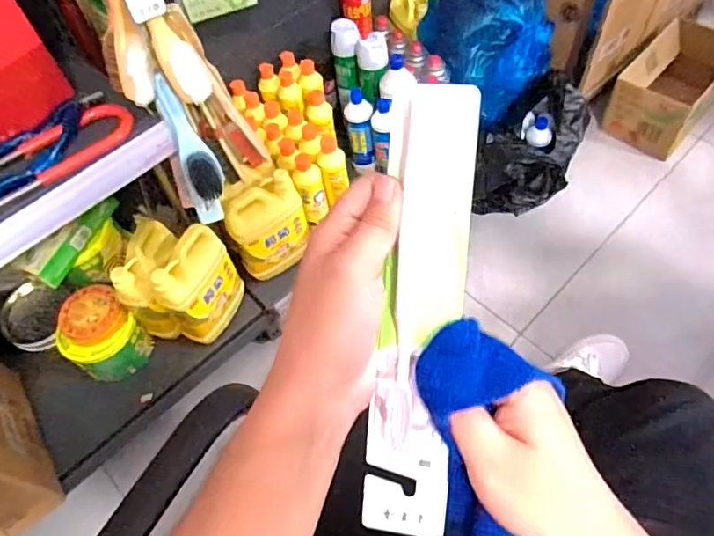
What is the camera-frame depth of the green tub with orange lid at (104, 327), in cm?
100.3
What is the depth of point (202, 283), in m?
0.93
